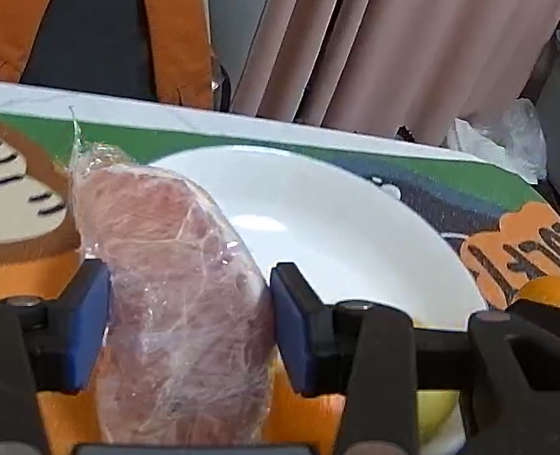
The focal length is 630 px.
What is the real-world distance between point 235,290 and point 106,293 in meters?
0.029

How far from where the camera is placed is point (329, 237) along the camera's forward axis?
0.355m

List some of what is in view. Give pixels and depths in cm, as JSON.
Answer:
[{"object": "wrapped slice", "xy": [179, 307], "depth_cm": 13.7}]

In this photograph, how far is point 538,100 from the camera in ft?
6.464

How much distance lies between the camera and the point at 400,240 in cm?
35.2

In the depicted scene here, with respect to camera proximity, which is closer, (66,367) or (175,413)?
(66,367)

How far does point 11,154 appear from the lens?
34.2cm

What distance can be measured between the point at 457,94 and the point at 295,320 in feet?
6.354

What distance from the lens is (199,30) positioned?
24.62 inches

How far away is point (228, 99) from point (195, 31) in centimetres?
10.4

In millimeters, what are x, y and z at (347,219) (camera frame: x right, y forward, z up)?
(39, 358, 4)

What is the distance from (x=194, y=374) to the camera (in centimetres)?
13.3

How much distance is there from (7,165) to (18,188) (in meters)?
0.021

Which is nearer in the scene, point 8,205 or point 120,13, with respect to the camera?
point 8,205

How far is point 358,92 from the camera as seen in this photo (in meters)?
1.782

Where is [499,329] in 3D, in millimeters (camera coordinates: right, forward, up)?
(37, 100, -18)

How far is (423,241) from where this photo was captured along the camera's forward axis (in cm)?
34.9

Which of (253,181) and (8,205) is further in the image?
(253,181)
